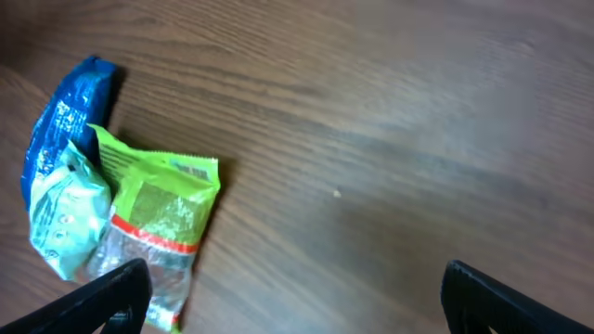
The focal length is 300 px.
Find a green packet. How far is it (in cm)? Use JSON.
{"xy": [165, 184], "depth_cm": 25.4}
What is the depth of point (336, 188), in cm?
24.0
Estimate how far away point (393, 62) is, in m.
0.227
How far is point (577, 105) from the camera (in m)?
0.192
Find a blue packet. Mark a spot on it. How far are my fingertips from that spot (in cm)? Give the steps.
Where the fingertips would meet: at (293, 276), depth ≈ 9.5 cm
Blue packet: at (77, 106), depth ≈ 28.5 cm
Ahead = object depth - fingertip depth = 28.5 - 9.5 = 19.0 cm
Right of the fingertips ≈ -20.7 cm
Down from the fingertips ≈ -9.2 cm
Total distance = sqrt(ahead^2 + right^2 + down^2) = sqrt(19.0^2 + (-20.7)^2 + (-9.2)^2) = 29.6 cm
